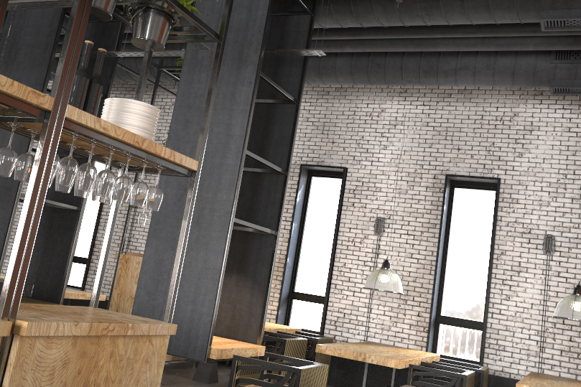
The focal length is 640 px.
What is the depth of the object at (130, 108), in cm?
388.0
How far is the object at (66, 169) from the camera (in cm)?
357.8
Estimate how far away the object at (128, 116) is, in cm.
387.3
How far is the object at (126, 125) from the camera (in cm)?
386.2
